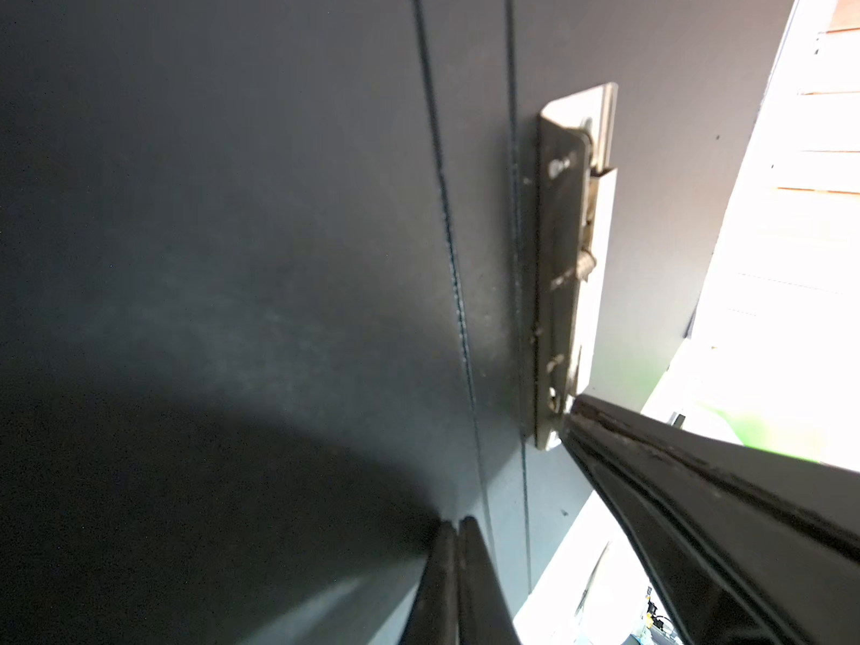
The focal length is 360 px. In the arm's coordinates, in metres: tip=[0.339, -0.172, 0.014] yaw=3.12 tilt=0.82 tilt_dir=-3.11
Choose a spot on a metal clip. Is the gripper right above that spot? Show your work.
Metal clip: pixel (565, 250)
Where the gripper would land: (445, 534)
Offset right in the picture ~ 0.028 m
Offset up in the picture ~ 0.068 m
Picture right, in the arm's axes = (cos(yaw), sin(yaw)) = (cos(3.12), sin(3.12)) = (-1.000, 0.022)
Picture up, in the arm's axes = (-sin(yaw), cos(yaw)) = (-0.022, -1.000)
Move = offset right * picture right + offset up * picture up = 0.028 * (-1.000, 0.022) + 0.068 * (-0.022, -1.000) = (-0.029, -0.067) m
Target = tip + move = (0.339, -0.172) + (-0.029, -0.067) = (0.310, -0.239) m
Length of the move = sqrt((-0.029)**2 + (-0.067)**2) = 0.073 m
Lined up (within 0.02 m)? 0.073 >= 0.02, so no
